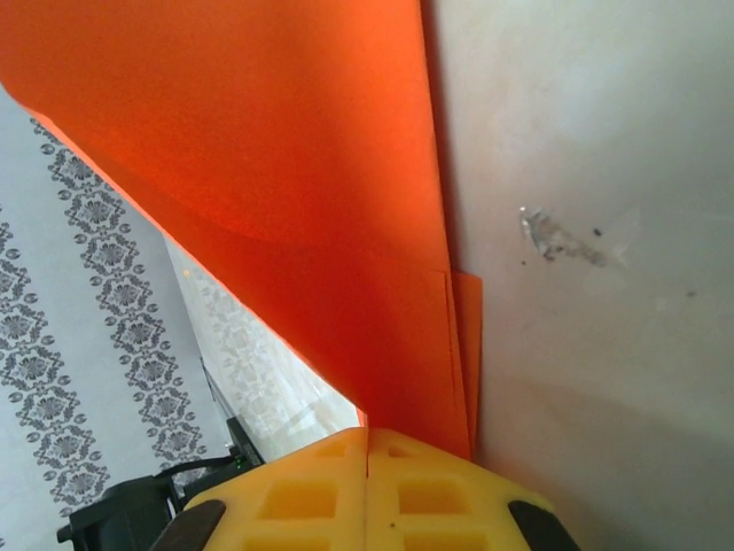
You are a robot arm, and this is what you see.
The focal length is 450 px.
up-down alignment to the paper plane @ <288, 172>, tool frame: Up by 5 cm.
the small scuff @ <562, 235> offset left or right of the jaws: Right by 2 cm.
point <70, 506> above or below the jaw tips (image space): Below.
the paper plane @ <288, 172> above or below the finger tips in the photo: Above.
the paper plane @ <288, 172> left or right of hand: Left.
